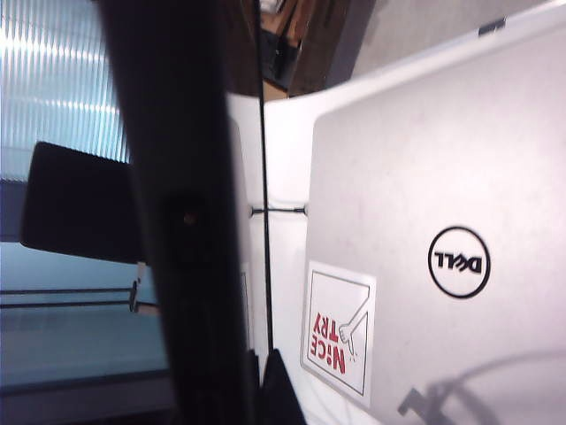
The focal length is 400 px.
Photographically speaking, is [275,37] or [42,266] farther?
[42,266]

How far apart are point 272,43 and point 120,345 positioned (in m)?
2.671

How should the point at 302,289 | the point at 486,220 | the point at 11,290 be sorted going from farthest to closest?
the point at 11,290 → the point at 302,289 → the point at 486,220

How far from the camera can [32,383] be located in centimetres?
285.0

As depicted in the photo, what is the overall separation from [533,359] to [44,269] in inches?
136.98

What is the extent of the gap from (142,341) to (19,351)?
33.69 inches

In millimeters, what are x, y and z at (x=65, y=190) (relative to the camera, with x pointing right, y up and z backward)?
(-718, 66, -1306)

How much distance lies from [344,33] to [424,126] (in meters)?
1.475

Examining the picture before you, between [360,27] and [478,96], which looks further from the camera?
[360,27]

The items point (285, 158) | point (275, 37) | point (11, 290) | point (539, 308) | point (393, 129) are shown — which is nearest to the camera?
point (539, 308)

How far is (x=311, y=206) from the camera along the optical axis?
0.359 meters

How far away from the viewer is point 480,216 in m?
0.210

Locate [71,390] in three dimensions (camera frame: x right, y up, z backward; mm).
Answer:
(-1560, -1292, -2901)

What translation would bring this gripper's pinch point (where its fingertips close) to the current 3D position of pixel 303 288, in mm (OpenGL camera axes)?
(23, -32, -267)

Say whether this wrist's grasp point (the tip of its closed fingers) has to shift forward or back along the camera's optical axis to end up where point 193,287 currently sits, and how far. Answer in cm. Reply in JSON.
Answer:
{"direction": "back", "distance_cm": 3.8}

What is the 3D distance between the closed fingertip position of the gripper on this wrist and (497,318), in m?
0.152

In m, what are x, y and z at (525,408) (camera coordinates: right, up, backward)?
(0.108, -0.090, -0.183)

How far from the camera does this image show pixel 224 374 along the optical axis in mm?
63

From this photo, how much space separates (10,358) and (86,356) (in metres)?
0.507

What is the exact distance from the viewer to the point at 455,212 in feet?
0.733

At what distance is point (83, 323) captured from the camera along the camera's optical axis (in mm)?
3238

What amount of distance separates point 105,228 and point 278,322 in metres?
1.088

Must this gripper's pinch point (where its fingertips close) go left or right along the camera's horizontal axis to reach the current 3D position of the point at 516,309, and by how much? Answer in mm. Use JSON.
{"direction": "right", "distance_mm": 116}

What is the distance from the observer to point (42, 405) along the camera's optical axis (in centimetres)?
278.6

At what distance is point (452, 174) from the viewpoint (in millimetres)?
227

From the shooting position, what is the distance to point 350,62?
4.988ft
